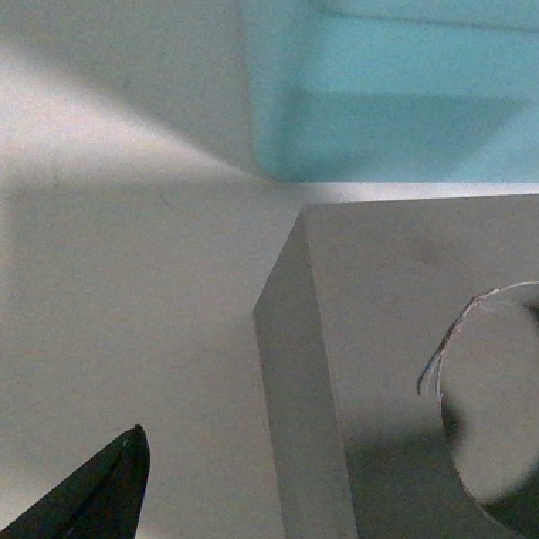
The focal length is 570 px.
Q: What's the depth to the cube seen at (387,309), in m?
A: Somewhere near 0.103 meters.
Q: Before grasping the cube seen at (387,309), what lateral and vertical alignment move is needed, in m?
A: Go 0.004 meters to the right and 0.019 meters up.
